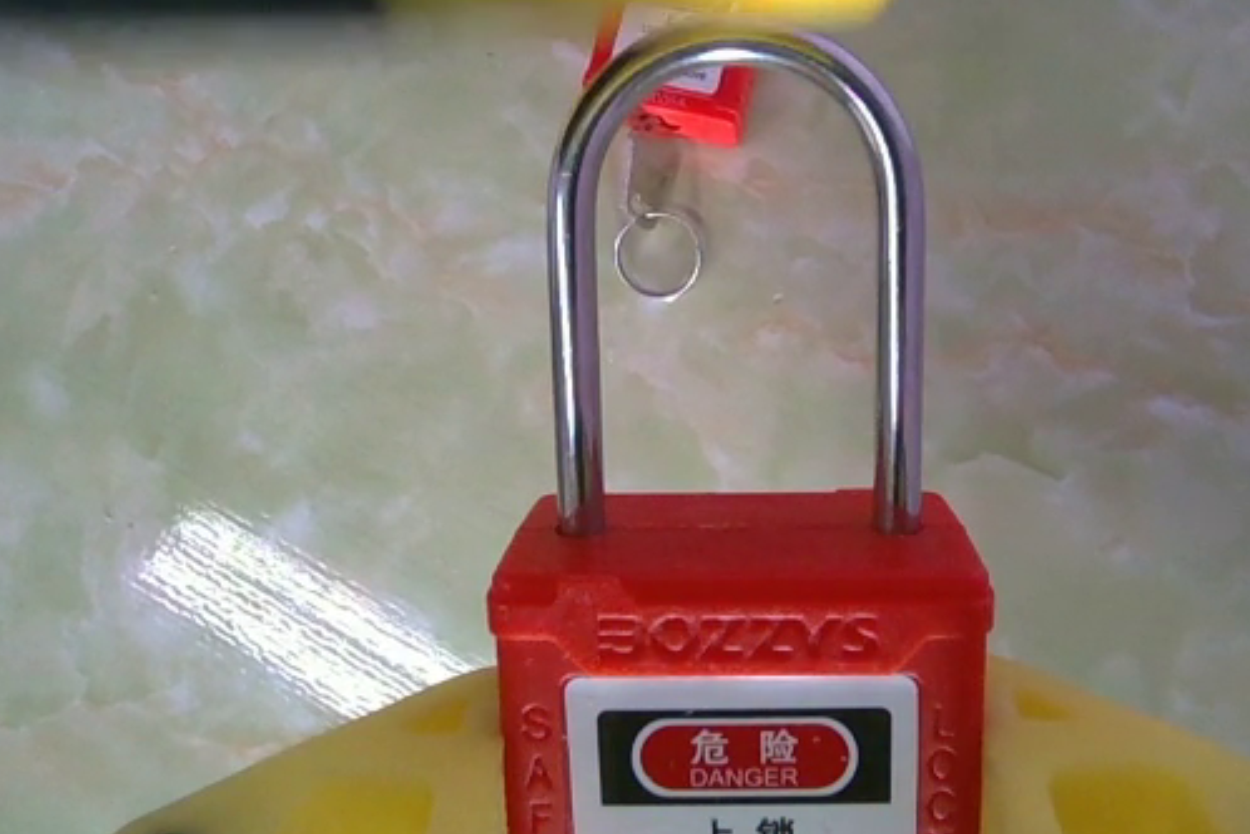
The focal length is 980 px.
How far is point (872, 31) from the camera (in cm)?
25.3
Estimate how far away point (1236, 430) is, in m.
0.234
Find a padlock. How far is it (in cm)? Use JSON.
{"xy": [744, 674], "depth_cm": 7.2}
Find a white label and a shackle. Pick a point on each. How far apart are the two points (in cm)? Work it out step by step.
White label: pixel (716, 830), depth: about 6.3 cm
Shackle: pixel (689, 46), depth: about 8.2 cm
Gap in the image plane: about 5.6 cm
Depth gap = 8.2 - 6.3 = 1.9 cm
Straight-line distance = sqrt(gap in the image plane^2 + depth gap^2) = sqrt(5.6^2 + 1.9^2) = 5.9 cm
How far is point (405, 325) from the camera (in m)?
0.257
